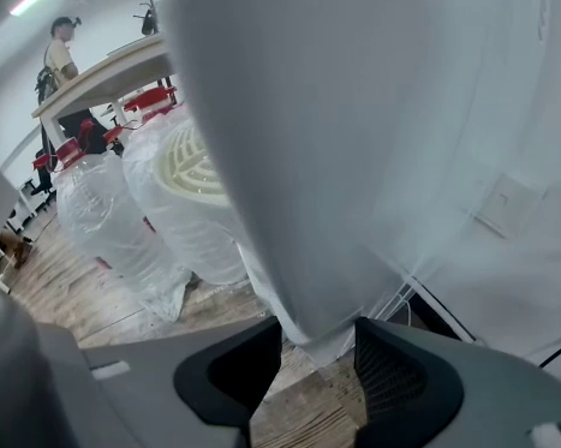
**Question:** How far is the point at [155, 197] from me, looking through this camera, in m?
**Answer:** The z-distance from the camera to the point at [155, 197] is 0.343m.

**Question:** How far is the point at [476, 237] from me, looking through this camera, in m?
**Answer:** The z-distance from the camera to the point at [476, 237] is 0.180m.

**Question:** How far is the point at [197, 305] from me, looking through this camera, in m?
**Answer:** The z-distance from the camera to the point at [197, 305] is 0.522m.

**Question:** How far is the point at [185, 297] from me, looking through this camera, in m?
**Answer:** The z-distance from the camera to the point at [185, 297] is 0.547m.

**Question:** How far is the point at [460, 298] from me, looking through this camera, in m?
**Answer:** The z-distance from the camera to the point at [460, 298] is 0.230m.

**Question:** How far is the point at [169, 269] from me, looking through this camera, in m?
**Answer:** The z-distance from the camera to the point at [169, 269] is 0.554m.

